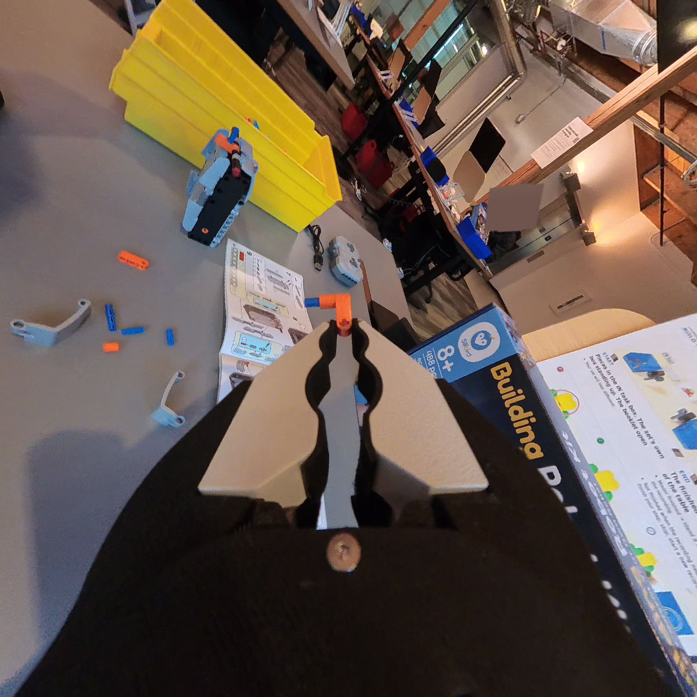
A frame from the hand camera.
<question>How far does the camera sit from the orange beam seen at [133, 260], in cm?</question>
<answer>about 27.7 centimeters</answer>
<question>What is the distance between the point at [419, 302] and the orange L-shaped connector seen at [341, 307], measured point to point, in cm?</question>
<answer>about 302.2 centimeters</answer>
<question>camera to the orange L-shaped connector seen at [341, 307] distance pls
(Unit: cm)</question>
<answer>about 14.6 centimeters</answer>
